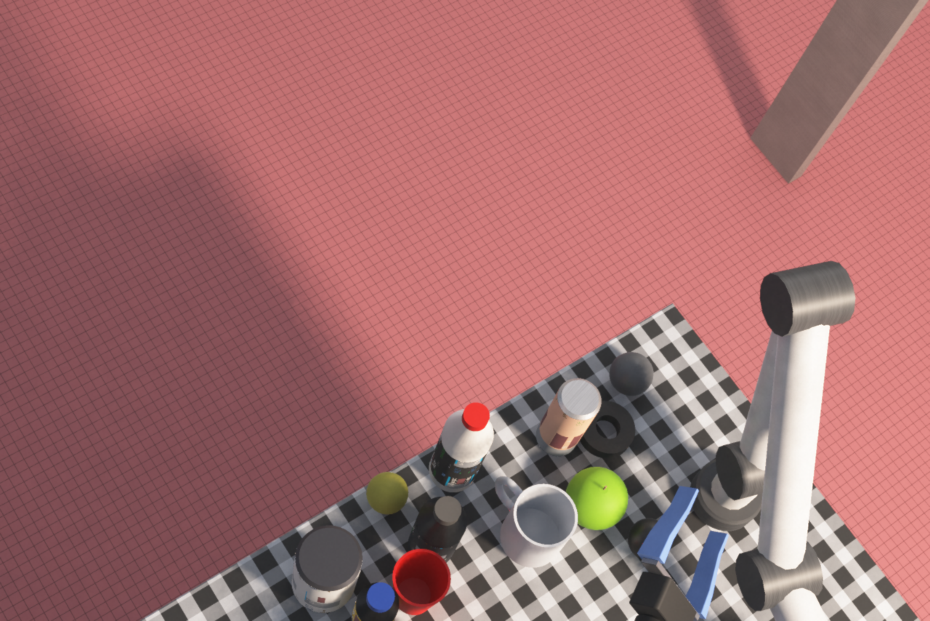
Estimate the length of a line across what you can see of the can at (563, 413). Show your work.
Physical size ≈ 5.1 cm
Endpoints: (550, 405), (586, 428)
Size in the image = √((586 - 550)² + (428 - 405)²) = 43 px
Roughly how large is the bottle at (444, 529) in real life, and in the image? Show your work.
Physical size ≈ 5.5 cm
Endpoints: (416, 518), (461, 536)
Size in the image = √((461 - 416)² + (536 - 518)²) = 48 px
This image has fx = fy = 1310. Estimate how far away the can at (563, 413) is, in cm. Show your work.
Distance = focal length · physical size / size in the image = 1310 · 5.1 / 43 = 155.4 cm
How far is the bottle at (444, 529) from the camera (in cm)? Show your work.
Distance = focal length · physical size / size in the image = 1310 · 5.5 / 48 = 150.1 cm
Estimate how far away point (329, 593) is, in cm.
143.1
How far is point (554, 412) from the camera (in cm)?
155.7
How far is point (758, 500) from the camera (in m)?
1.625
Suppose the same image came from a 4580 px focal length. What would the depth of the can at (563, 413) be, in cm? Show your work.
Distance = focal length · physical size / size in the image = 4580 · 5.1 / 43 = 543.2 cm
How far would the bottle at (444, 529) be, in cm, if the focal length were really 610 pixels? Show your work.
Distance = focal length · physical size / size in the image = 610 · 5.5 / 48 = 69.9 cm
